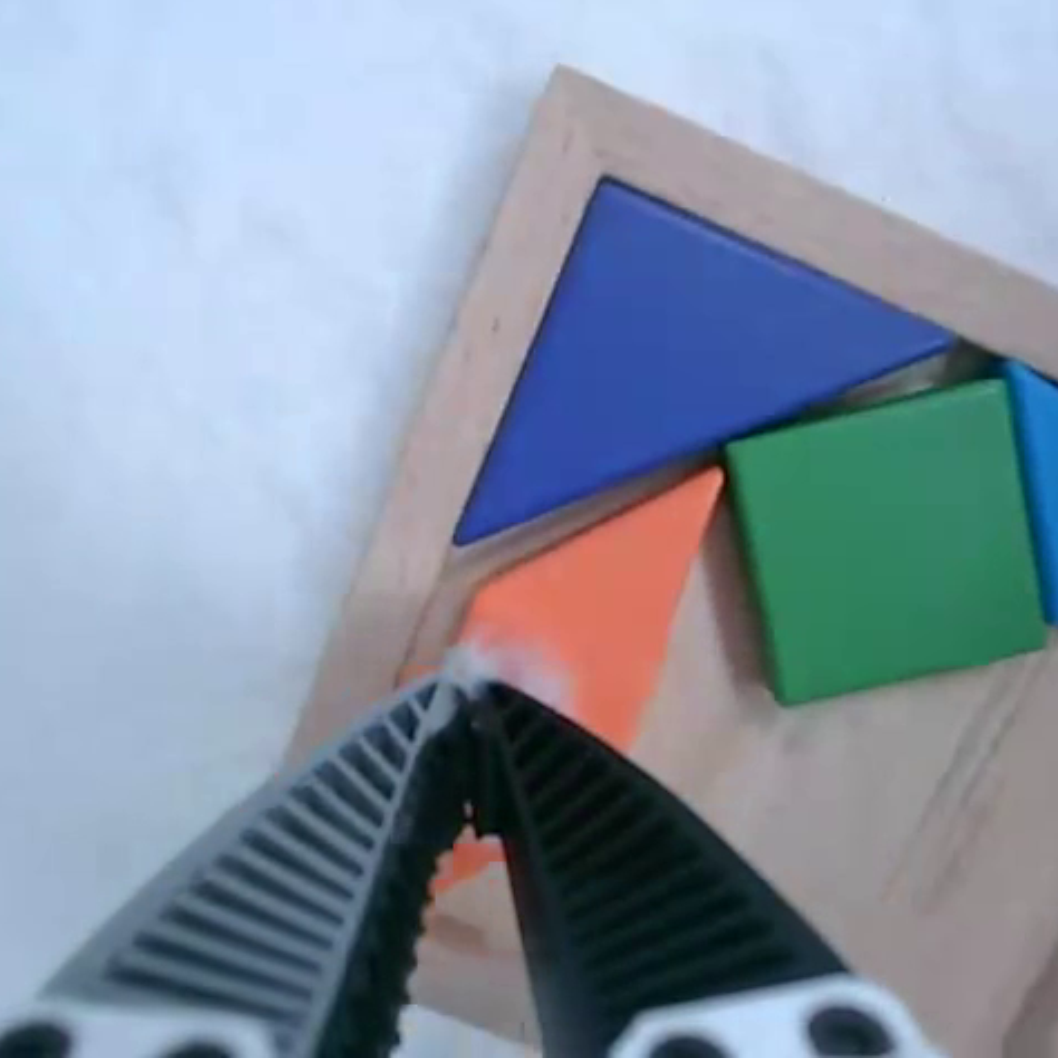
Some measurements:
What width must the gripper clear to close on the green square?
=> 3.4 cm.
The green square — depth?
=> 12.4 cm.
